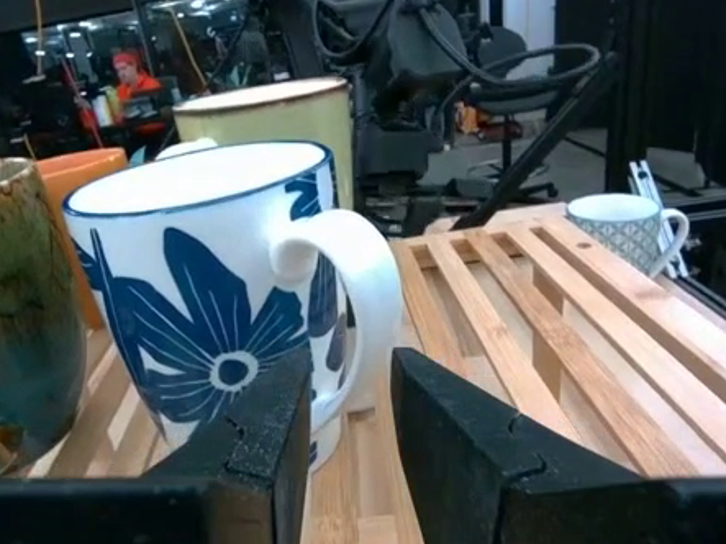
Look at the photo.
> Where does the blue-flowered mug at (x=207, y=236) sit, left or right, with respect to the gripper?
Left
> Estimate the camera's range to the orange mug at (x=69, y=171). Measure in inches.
11.4 inches
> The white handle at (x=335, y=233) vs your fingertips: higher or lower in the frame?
Higher
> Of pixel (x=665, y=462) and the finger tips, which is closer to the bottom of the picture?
Pixel (x=665, y=462)
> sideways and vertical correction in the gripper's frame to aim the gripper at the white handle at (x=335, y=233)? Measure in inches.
Left 0.1 inches and up 0.9 inches
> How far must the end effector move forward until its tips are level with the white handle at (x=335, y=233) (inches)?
1.1 inches
